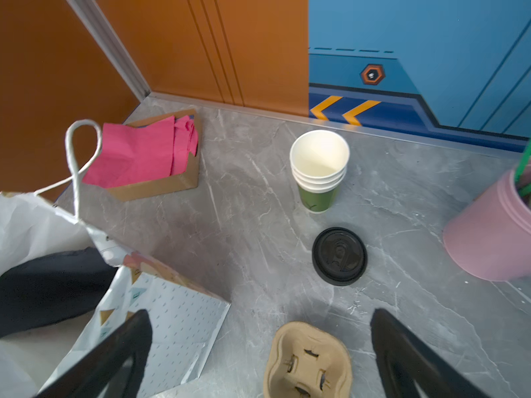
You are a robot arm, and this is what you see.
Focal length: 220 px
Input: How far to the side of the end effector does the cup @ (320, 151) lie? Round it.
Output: 9 centimeters to the right
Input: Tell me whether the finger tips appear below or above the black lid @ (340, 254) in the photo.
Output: Below
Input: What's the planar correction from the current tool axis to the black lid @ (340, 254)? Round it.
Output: 13 centimeters to the right, 16 centimeters down
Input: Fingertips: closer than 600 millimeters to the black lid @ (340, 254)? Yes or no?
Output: Yes
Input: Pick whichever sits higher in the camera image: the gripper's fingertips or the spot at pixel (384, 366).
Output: The gripper's fingertips
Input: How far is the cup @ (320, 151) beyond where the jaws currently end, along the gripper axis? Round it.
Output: 29 centimeters
